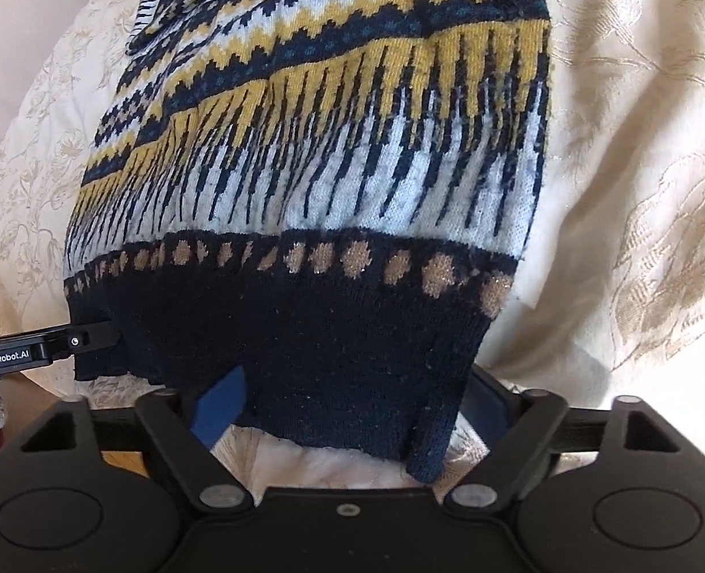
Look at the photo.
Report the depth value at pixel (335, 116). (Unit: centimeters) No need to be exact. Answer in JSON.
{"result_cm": 20}
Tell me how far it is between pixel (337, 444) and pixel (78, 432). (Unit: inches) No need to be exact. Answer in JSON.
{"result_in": 5}
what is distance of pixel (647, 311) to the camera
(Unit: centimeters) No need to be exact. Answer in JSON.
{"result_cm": 12}
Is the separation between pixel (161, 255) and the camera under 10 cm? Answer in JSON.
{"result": false}
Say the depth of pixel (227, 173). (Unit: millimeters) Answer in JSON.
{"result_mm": 240}
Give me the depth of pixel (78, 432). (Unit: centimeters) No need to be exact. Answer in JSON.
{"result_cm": 7}
